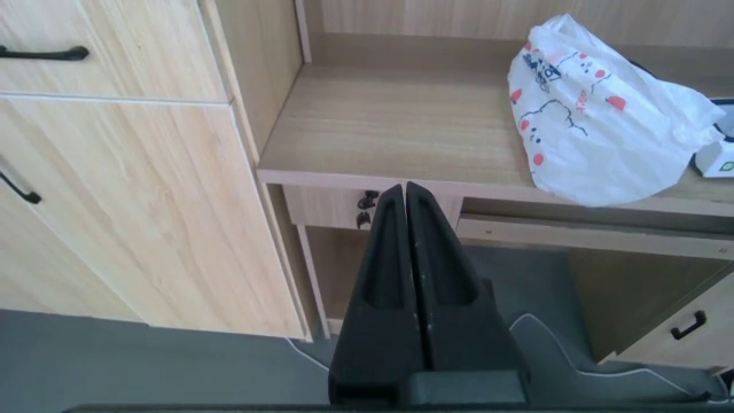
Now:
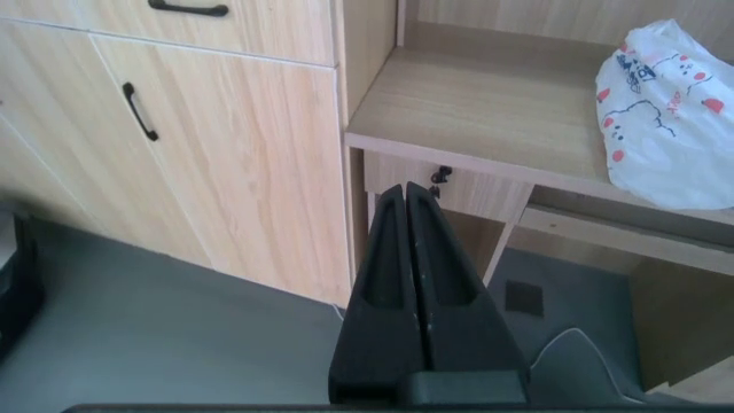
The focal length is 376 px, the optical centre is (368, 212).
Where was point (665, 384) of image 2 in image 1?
[613, 354]
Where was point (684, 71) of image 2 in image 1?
[585, 69]
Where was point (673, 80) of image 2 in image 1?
[577, 79]
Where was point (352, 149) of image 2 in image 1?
[269, 186]
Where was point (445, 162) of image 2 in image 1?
[370, 186]
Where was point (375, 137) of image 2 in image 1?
[291, 170]
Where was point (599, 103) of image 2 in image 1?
[513, 105]
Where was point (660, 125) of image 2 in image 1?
[572, 125]
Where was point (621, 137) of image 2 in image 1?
[538, 139]
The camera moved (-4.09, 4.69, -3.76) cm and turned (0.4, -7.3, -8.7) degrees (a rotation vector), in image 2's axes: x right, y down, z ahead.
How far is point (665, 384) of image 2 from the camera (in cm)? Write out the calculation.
Match in image 1: (613, 354)
Lens distortion: small
With the camera's turn undone = (613, 354) rotated by (-0.4, 7.3, 8.7) degrees = (660, 414)
Parallax in y = 414 − 384 = 30 px
Pixels from centre = 414 − 212 = 202 px
Depth = (focal length × move down − pixels from centre × move ahead) / parallax = (376 × 4.69 − 202 × (-3.76)) / 30 = (1763.44 − (-759.52)) / 30 = 2522.96 / 30 = 84.1 cm
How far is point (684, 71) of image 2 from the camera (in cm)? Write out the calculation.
Match in image 1: (585, 69)
Lens distortion: small
With the camera's turn undone = (585, 69) rotated by (-0.4, 7.3, 8.7) degrees = (675, 100)
Parallax in y = 100 − 71 = 29 px
Pixels from centre = 100 − 212 = -112 px
Depth = (focal length × move down − pixels from centre × move ahead) / parallax = (376 × 4.69 − (-112) × (-3.76)) / 29 = (1763.44 − 421.12) / 29 = 1342.32 / 29 = 46.3 cm
